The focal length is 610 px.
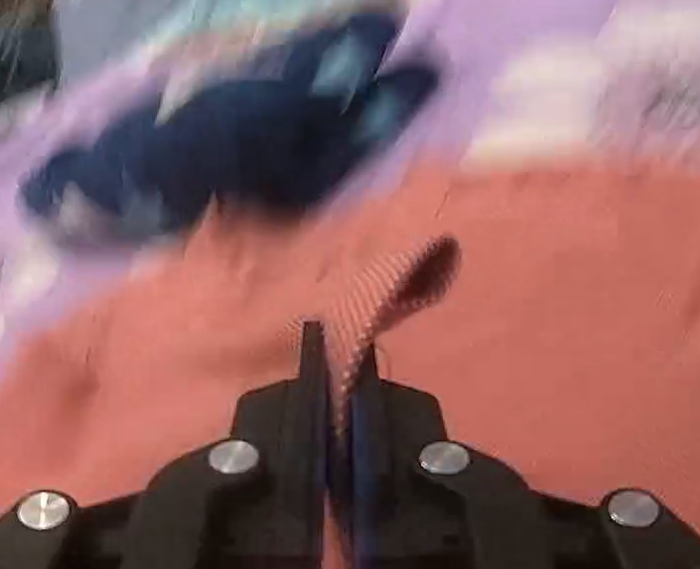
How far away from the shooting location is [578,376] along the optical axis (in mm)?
203

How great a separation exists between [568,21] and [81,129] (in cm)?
54.2

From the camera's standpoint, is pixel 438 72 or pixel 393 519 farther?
pixel 438 72

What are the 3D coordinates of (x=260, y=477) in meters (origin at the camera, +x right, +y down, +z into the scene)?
(-0.012, 0.027, 0.082)

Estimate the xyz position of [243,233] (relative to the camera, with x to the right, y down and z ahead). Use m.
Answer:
(-0.058, -0.027, 0.329)

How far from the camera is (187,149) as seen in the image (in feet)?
1.107

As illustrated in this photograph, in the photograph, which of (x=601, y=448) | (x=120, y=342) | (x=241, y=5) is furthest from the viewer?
(x=241, y=5)

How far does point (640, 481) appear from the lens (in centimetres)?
17.0

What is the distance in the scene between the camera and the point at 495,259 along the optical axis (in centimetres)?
24.6

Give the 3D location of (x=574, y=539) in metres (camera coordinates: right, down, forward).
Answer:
(0.030, 0.036, 0.074)

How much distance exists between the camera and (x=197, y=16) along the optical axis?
0.757m

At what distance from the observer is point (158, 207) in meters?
0.383

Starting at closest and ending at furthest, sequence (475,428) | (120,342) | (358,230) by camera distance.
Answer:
(475,428) < (358,230) < (120,342)

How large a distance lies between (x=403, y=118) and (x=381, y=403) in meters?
0.302

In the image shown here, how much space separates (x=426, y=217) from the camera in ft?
0.907

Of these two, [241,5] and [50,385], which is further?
[241,5]

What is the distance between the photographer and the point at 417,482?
8.3 cm

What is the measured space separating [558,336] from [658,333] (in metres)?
0.038

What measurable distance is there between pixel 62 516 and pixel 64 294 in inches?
15.91

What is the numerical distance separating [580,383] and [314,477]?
5.67 inches

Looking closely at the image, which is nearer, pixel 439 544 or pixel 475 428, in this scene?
pixel 439 544

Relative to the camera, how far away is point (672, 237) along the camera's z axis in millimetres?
209

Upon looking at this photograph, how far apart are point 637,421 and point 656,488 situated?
0.025 meters
